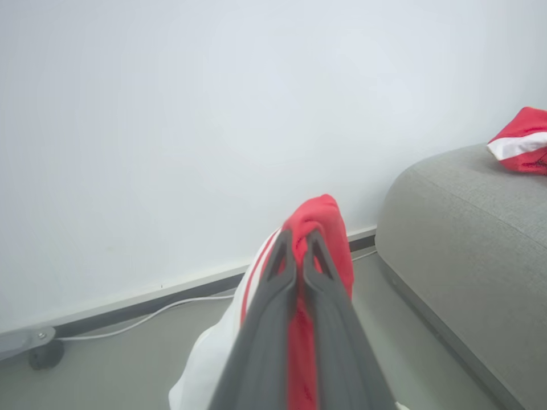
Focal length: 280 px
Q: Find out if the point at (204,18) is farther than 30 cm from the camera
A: Yes
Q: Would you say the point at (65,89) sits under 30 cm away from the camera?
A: No
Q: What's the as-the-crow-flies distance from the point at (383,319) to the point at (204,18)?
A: 70.9 cm
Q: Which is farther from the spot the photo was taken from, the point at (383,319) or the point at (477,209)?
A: The point at (383,319)
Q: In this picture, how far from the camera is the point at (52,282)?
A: 62.0 cm
